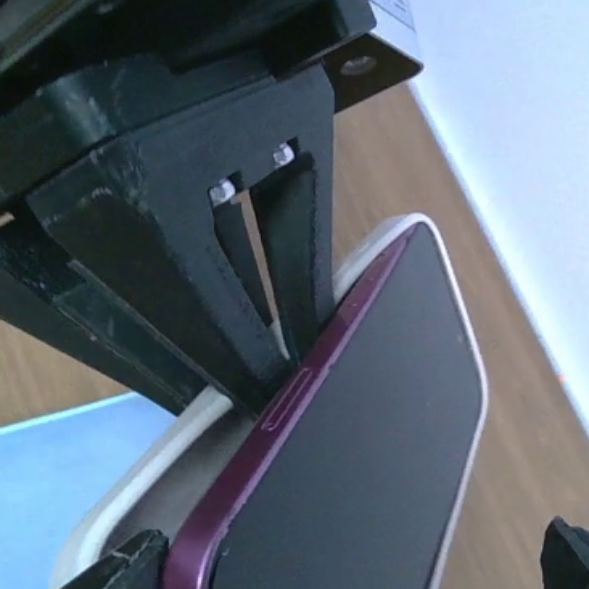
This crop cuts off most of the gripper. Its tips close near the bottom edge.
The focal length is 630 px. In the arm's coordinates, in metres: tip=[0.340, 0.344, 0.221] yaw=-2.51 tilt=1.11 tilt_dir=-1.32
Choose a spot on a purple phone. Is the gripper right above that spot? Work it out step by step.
Purple phone: pixel (350, 444)
Spot straight below the gripper: (318, 577)
Error right in the image ≈ 0.008 m
Error up in the image ≈ 0.026 m
Image right, in the arm's axes = (cos(yaw), sin(yaw)) = (cos(-2.51), sin(-2.51)) = (-0.807, -0.590)
Image up, in the arm's axes = (-sin(yaw), cos(yaw)) = (0.590, -0.807)
Move = error right · image right + error up · image up = 0.008 · (-0.807, -0.590) + 0.026 · (0.590, -0.807) = (0.009, -0.026) m
Goal = tip + move = (0.340, 0.344) + (0.009, -0.026) = (0.349, 0.318) m
Length of the move = √(0.009² + (-0.026)²) = 0.028 m
Lined up (within 0.02 m)? 0.028 ≥ 0.02, so no
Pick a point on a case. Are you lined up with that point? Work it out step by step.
Case: pixel (140, 499)
Spot straight below the gripper: (318, 577)
Error right in the image ≈ -0.031 m
Error up in the image ≈ 0.009 m
Image right, in the arm's axes = (cos(yaw), sin(yaw)) = (cos(-2.51), sin(-2.51)) = (-0.807, -0.590)
Image up, in the arm's axes = (-sin(yaw), cos(yaw)) = (0.590, -0.807)
Move = error right · image right + error up · image up = -0.031 · (-0.807, -0.590) + 0.009 · (0.590, -0.807) = (0.030, 0.011) m
Goal = tip + move = (0.340, 0.344) + (0.030, 0.011) = (0.370, 0.355) m
Length of the move = √(0.030² + 0.011²) = 0.032 m
Lined up (within 0.02 m)? 0.032 ≥ 0.02, so no
